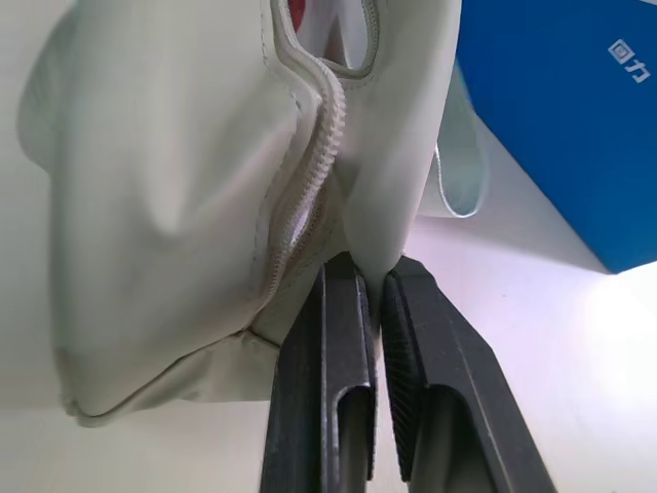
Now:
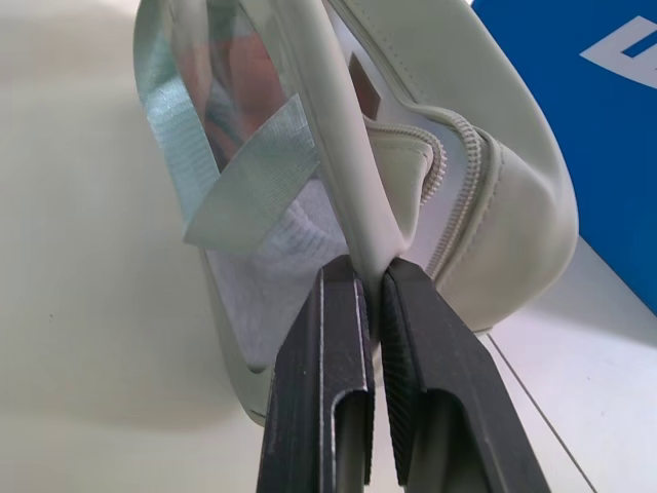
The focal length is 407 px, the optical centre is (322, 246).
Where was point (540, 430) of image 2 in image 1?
hidden
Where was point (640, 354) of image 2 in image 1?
[546, 277]
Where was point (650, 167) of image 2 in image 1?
[565, 86]
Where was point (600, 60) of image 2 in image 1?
out of view
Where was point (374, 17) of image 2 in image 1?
out of view
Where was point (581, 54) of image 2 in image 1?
out of view
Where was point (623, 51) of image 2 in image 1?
out of view
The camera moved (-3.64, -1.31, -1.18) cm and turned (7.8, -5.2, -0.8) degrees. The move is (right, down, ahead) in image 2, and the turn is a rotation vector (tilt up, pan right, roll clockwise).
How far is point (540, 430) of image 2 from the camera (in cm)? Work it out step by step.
In image 1: hidden, so can't triangulate
Depth ≈ 22.6 cm
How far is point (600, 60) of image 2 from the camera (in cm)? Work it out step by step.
In image 1: out of view, so can't triangulate
Depth ≈ 25.9 cm
